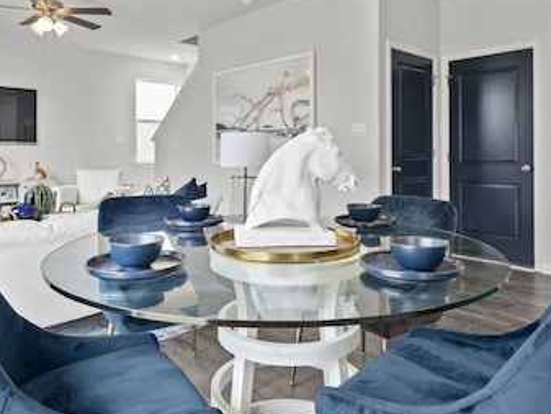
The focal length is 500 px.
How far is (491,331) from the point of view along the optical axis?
2.85 meters

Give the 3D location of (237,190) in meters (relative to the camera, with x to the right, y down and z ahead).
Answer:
(-0.42, -0.18, 5.57)

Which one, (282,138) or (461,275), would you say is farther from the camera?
(282,138)

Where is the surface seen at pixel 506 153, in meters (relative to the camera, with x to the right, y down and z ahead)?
(2.07, -0.48, 4.52)

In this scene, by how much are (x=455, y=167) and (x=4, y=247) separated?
3.90 m

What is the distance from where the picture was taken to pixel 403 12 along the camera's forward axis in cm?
439

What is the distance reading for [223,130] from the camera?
5.62 metres

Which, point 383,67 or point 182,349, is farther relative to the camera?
point 383,67

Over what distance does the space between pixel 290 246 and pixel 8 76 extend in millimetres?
6296

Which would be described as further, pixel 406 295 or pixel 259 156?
pixel 259 156

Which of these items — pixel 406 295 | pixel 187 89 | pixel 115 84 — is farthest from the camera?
pixel 115 84

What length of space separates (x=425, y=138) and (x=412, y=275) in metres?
3.76

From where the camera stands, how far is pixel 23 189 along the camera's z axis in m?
6.35

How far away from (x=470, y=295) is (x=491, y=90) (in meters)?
3.92

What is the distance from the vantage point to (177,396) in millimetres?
1124

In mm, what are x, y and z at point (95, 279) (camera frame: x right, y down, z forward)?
(-464, 186, 1296)

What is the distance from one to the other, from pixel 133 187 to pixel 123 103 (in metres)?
1.48

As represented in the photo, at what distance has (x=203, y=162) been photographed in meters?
6.00

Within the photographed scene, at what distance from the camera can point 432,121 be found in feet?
15.8

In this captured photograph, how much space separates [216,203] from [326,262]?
2182mm

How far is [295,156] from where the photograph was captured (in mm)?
1530

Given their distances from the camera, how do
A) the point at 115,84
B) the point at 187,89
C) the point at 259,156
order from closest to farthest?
the point at 259,156, the point at 187,89, the point at 115,84

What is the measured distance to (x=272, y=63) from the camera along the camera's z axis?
5.03m
